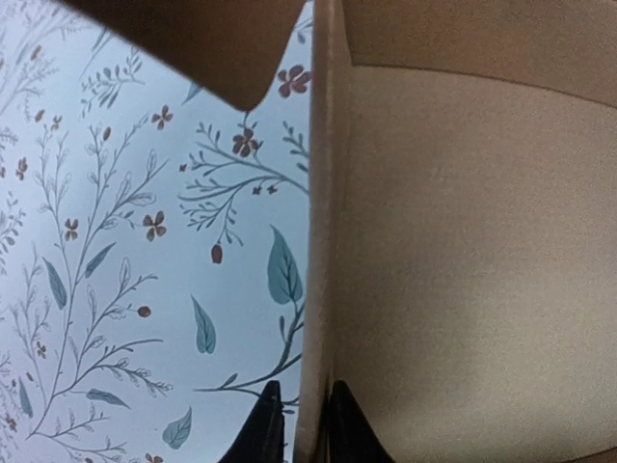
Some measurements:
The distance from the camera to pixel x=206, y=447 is 13.3 cm.
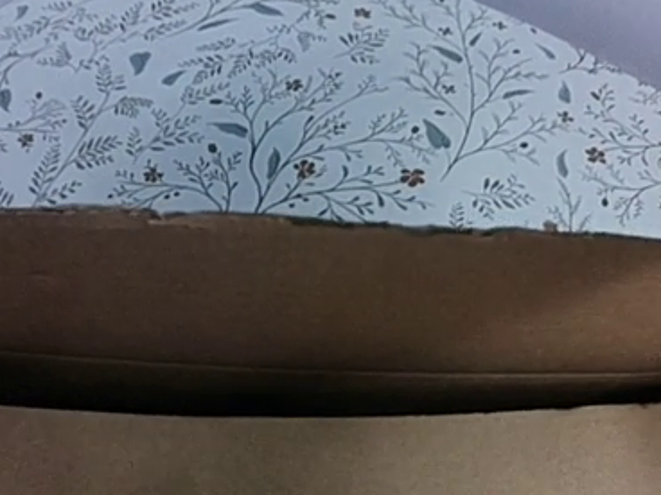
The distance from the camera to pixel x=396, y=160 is 43.8 cm.
